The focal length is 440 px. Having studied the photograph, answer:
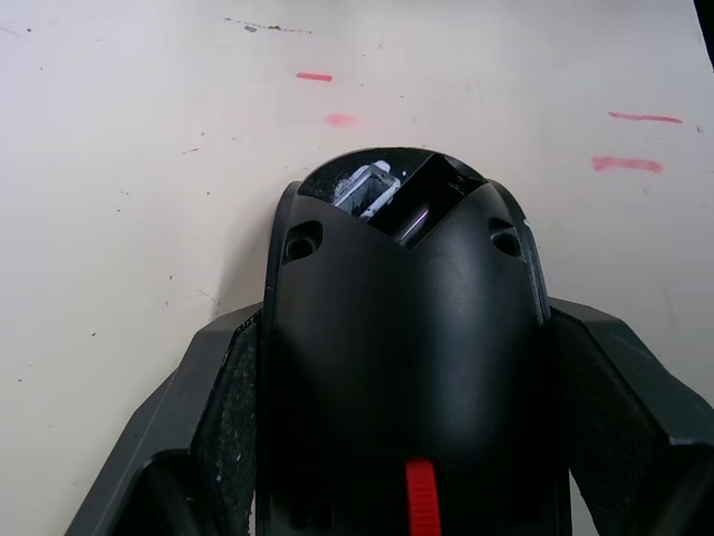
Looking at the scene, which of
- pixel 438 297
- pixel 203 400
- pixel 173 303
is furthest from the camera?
pixel 173 303

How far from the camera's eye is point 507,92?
0.145 m

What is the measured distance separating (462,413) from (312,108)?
106mm

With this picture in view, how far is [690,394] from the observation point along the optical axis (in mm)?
60

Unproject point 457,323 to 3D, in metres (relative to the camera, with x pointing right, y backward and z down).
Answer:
(0.018, -0.080, 0.009)

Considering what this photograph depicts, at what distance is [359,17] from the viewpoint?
158 mm

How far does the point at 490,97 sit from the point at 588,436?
0.111m

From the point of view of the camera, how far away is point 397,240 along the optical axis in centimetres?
9.0

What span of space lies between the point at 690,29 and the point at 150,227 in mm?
198

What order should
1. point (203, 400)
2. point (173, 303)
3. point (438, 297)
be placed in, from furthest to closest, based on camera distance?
point (173, 303), point (438, 297), point (203, 400)

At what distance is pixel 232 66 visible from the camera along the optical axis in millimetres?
147

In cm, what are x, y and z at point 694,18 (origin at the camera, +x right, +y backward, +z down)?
(12.4, -16.2, -9.4)

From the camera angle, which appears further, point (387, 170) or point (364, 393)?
point (387, 170)

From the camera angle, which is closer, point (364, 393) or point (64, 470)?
point (364, 393)

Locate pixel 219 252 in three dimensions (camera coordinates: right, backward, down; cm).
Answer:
(-3.8, -11.8, -0.5)

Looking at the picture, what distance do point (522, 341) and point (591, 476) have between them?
0.024 meters

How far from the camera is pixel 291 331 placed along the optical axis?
8.0 centimetres

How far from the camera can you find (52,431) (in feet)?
0.323

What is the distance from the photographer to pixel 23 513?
3.63 inches

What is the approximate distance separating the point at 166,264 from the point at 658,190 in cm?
14.4

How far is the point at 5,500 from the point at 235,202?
0.281 feet

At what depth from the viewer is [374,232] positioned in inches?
3.46
